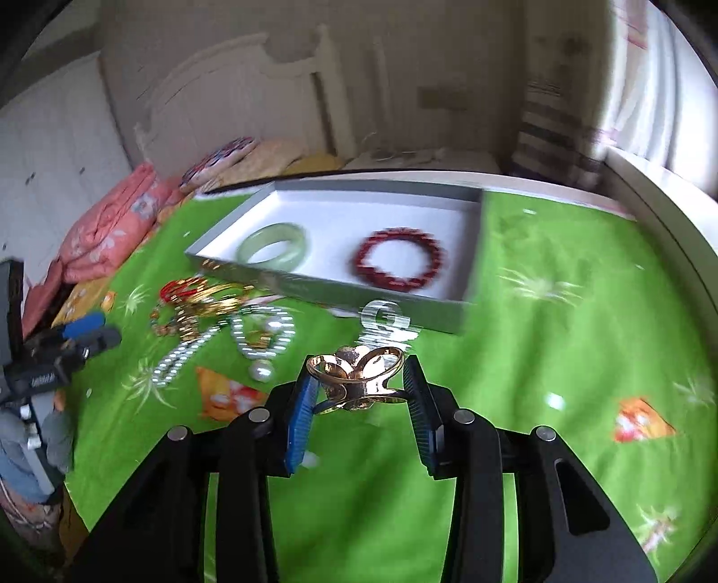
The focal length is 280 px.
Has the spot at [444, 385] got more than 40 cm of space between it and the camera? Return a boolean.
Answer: false
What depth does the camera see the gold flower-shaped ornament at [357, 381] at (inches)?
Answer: about 4.1 in
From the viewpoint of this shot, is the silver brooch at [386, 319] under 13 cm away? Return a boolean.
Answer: false
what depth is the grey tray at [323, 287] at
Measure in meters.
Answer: about 0.195 m
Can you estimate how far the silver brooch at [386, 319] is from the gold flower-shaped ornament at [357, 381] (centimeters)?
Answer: about 7.9 cm
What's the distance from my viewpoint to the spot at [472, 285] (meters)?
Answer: about 0.162 m
